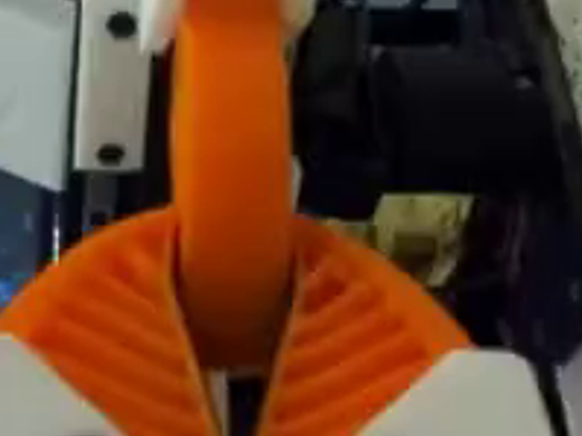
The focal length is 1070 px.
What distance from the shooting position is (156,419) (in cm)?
15.5

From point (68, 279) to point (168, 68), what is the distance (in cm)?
12.0

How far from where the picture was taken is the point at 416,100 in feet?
1.399

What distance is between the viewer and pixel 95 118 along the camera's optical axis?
11.32 inches

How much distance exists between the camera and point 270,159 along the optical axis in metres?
0.175

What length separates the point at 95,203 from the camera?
31.1 cm

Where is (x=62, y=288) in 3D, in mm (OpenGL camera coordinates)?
(-37, -11, -169)

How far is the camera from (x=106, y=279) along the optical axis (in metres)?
0.172

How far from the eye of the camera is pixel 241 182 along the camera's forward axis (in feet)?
0.568

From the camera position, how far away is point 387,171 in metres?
0.426

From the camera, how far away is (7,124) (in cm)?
31.6

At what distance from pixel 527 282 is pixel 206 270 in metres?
0.304

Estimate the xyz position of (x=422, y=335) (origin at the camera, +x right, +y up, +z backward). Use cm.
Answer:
(2.0, -1.8, -16.8)

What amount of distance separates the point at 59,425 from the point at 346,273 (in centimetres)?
5.5

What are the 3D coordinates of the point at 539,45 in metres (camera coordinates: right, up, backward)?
(0.102, 0.072, -0.448)
